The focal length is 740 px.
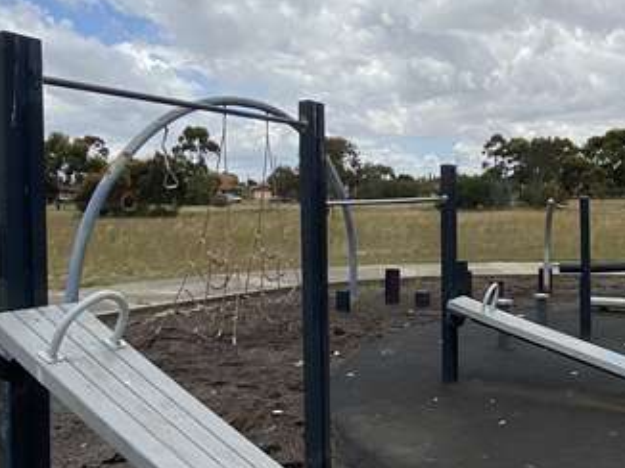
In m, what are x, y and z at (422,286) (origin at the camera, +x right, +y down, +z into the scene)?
(1.82, 0.86, 11.79)

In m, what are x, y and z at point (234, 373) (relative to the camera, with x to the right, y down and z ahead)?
(-0.62, 1.19, 6.53)

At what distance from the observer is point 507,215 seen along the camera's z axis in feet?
123

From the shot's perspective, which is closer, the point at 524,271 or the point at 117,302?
the point at 117,302

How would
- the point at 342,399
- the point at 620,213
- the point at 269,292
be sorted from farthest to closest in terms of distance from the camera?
the point at 620,213 > the point at 269,292 > the point at 342,399

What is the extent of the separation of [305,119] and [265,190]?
1.75m

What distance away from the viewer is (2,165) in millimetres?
2308

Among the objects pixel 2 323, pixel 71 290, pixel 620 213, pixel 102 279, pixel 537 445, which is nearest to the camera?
pixel 2 323

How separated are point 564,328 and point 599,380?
2359 millimetres

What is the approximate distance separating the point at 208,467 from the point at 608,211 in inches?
1705

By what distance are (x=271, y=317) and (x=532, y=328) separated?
4.56 meters

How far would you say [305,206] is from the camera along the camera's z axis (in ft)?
12.7

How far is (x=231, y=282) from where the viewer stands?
13.2 meters

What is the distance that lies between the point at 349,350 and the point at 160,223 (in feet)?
75.3

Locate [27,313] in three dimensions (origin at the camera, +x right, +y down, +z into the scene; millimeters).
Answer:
(-825, 237, 2363)

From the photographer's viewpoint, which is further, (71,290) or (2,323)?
(71,290)

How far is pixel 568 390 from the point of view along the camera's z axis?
17.6ft

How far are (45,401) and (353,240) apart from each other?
6850 millimetres

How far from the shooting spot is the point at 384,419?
16.3 feet

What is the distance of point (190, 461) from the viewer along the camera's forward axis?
2.09m

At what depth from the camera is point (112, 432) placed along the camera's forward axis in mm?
2048

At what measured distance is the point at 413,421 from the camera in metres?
4.88

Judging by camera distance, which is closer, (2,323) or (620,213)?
(2,323)
